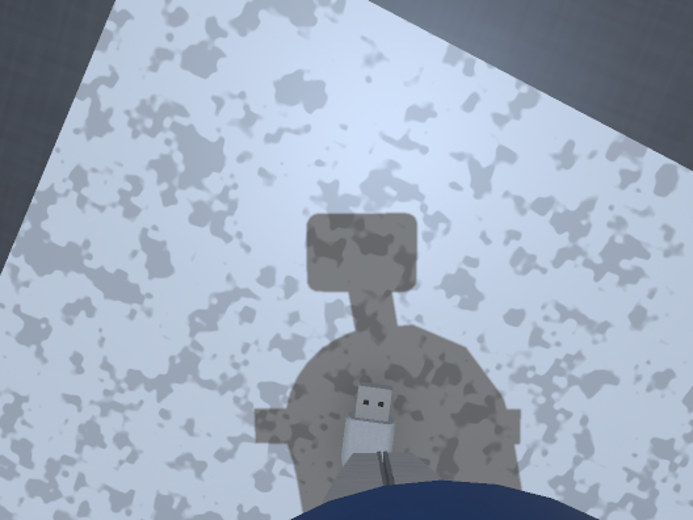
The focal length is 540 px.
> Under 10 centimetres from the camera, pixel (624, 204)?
no
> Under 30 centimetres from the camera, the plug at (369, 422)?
yes
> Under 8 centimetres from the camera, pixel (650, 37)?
no
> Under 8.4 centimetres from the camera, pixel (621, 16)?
no
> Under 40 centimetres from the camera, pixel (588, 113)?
yes
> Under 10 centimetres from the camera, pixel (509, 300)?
no
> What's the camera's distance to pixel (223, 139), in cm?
about 19.0 centimetres
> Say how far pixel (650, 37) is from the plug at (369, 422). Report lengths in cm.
about 16.0 centimetres
